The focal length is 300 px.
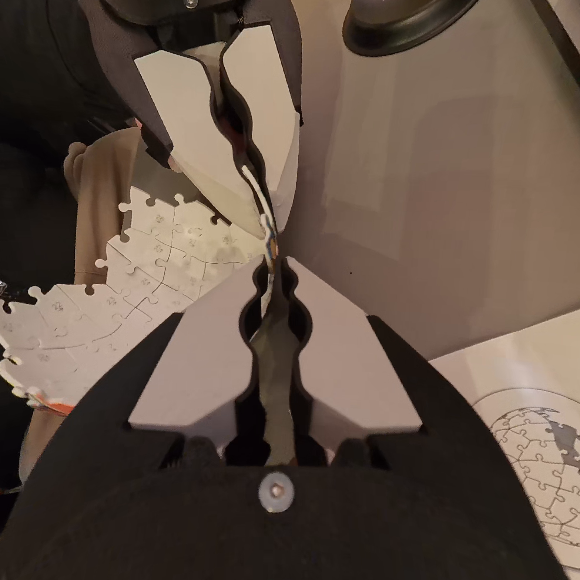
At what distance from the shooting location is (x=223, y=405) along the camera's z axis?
6.7 centimetres

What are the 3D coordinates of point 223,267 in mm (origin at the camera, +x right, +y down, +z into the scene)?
(-40, -13, 171)

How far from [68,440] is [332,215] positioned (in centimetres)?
15.5

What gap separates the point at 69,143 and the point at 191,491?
485 millimetres

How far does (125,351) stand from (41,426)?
0.20 m

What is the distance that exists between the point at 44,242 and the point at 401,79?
0.34 metres

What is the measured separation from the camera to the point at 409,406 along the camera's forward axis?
70mm

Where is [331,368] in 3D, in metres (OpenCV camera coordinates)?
(0.010, 0.020, 0.078)

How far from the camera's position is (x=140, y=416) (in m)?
0.06

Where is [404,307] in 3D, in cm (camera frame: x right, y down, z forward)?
(5.3, 0.8, 14.3)

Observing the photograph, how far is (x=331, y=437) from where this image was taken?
2.78 inches

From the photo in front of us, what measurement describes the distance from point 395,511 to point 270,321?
128 mm

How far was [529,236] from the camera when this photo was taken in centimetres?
12.8

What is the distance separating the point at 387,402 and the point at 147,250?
15.5 centimetres

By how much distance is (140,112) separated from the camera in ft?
0.41

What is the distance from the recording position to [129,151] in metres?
0.35

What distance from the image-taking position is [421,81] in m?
0.18

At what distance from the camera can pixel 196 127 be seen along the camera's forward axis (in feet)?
0.42
